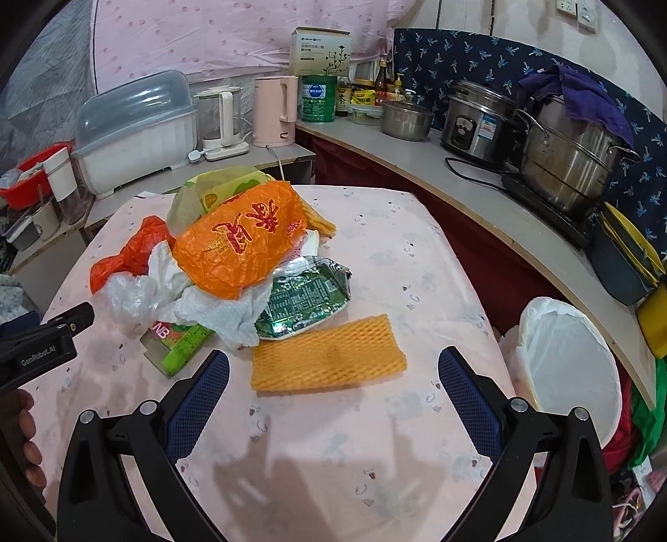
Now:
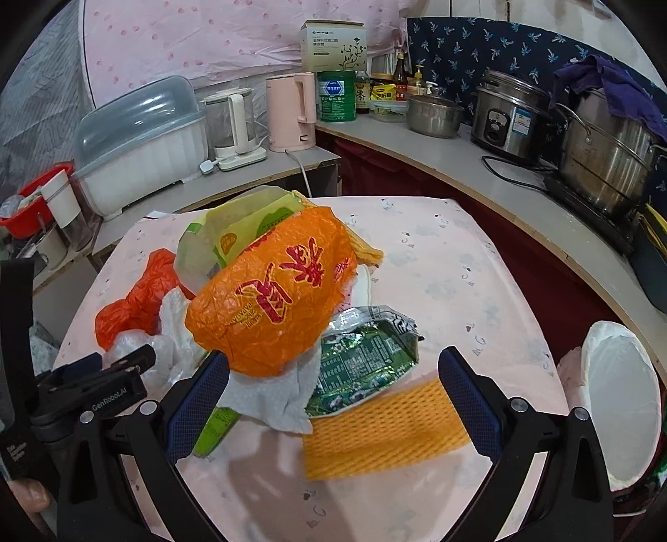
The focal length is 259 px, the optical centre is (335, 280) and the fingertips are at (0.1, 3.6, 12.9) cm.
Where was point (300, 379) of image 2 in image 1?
[254, 304]
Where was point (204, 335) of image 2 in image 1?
[186, 260]
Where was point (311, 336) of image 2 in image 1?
[264, 267]
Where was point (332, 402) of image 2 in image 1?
[279, 329]
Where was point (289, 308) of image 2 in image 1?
[249, 244]
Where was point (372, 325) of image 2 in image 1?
[315, 271]
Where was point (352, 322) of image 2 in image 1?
[299, 267]
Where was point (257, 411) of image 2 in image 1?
[218, 325]
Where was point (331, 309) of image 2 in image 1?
[282, 253]
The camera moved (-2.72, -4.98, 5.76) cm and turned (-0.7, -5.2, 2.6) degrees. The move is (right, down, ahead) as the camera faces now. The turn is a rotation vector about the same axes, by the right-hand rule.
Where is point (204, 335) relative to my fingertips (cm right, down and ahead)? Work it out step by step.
Match in image 1: (186, 260)
Lens distortion: too large to triangulate
Depth: about 14.7 cm
Right of the camera: about -8.3 cm
Down from the camera: about 3.5 cm
Offset = (right, down, depth) - fingertips = (-8.3, 3.5, 14.7) - (0.1, 3.6, 12.9) = (-8.4, -0.1, 1.8) cm
Would closing now pinch that exact spot? no
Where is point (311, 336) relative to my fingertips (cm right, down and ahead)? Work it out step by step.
Match in image 1: (264, 267)
Lens distortion: small
Corrected for the turn = (264, 267) rotated by (0.7, 5.2, -2.6) degrees = (288, 267)
Parallax in y = 267 - 336 = -69 px
Pixels from centre = 267 - 280 = -13 px
Depth = (focal length * move down - pixels from centre * move ahead) / parallax = (259 * (-4.98) - (-13) * 5.76) / (-69) = (-1289.82 - (-74.88)) / (-69) = -1214.94 / (-69) = 17.6 cm
Right of the camera = (x - centre x) * depth / focal length = (311 - 335) * 17.6 / 259 = -1.6 cm
Down from the camera = (y - centre y) * depth / focal length = (336 - 280) * 17.6 / 259 = 3.8 cm
Offset = (right, down, depth) - fingertips = (-1.6, 3.8, 17.6) - (0.1, 3.6, 12.9) = (-1.7, 0.2, 4.7) cm
Would closing now pinch that exact spot? no
